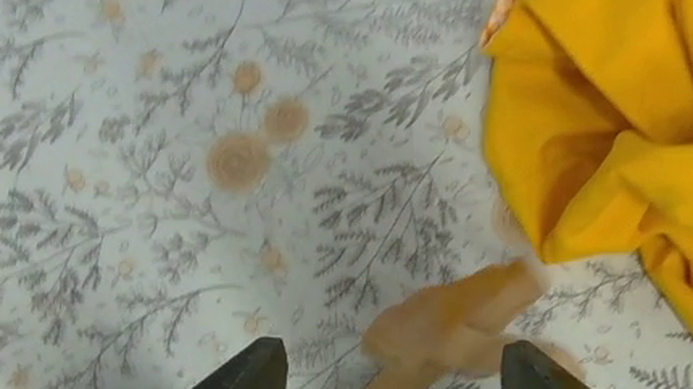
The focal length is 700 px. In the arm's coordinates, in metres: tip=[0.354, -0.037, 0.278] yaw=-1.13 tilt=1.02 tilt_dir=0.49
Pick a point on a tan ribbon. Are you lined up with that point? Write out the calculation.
Tan ribbon: at (434, 338)
Spot straight below the gripper: (435, 363)
Error right in the image ≈ 0.000 m
Error up in the image ≈ 0.016 m
Image right, in the arm's axes = (cos(yaw), sin(yaw)) = (cos(-1.13), sin(-1.13)) = (0.427, -0.904)
Image up, in the arm's axes = (-sin(yaw), cos(yaw)) = (0.904, 0.427)
Move = error right * image right + error up * image up = 0.000 * (0.427, -0.904) + 0.016 * (0.904, 0.427) = (0.014, 0.007) m
New position = tip + move = (0.354, -0.037) + (0.014, 0.007) = (0.368, -0.030) m
Distance to move = sqrt(0.014^2 + 0.007^2) = 0.016 m
Lined up (within 0.02 m)? 0.016 < 0.02, so yes
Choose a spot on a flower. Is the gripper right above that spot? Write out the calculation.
Flower: at (240, 157)
Spot straight below the gripper: (435, 363)
Error right in the image ≈ -0.121 m
Error up in the image ≈ 0.130 m
Image right, in the arm's axes = (cos(yaw), sin(yaw)) = (cos(-1.13), sin(-1.13)) = (0.427, -0.904)
Image up, in the arm's axes = (-sin(yaw), cos(yaw)) = (0.904, 0.427)
Move = error right * image right + error up * image up = -0.121 * (0.427, -0.904) + 0.130 * (0.904, 0.427) = (0.066, 0.165) m
New position = tip + move = (0.354, -0.037) + (0.066, 0.165) = (0.420, 0.128) m
Distance to move = sqrt(0.066^2 + 0.165^2) = 0.178 m
Lined up (within 0.02 m)? 0.178 >= 0.02, so no
